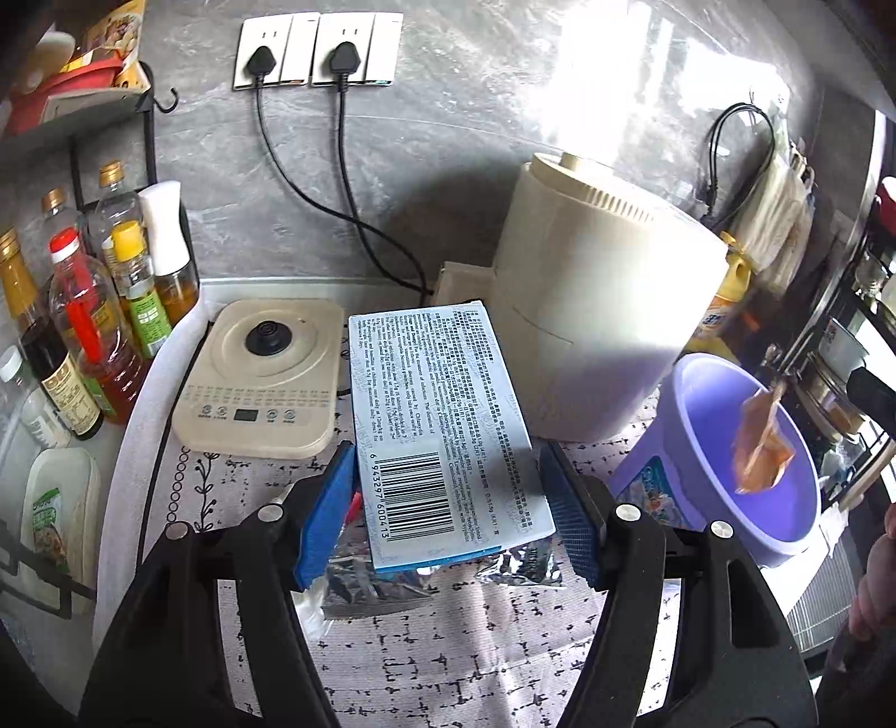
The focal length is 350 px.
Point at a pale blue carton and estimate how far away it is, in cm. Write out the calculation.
Position in the image: (437, 415)
Edge pixels: (357, 447), (524, 420)
Size in pixels = √((524 − 357)² + (447 − 420)²) = 169 px
Real size ≈ 6.1 cm
Distance = focal length × real size ÷ size in pixels = 350 × 6.1 ÷ 169 = 12.6 cm
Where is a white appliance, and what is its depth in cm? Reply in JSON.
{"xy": [594, 336], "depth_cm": 25.7}
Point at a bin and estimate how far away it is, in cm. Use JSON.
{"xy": [700, 392], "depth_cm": 25.6}
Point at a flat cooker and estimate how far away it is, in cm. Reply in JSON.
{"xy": [264, 381], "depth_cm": 31.2}
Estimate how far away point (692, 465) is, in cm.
15.7
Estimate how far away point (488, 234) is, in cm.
42.3
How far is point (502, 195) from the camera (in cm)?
38.6
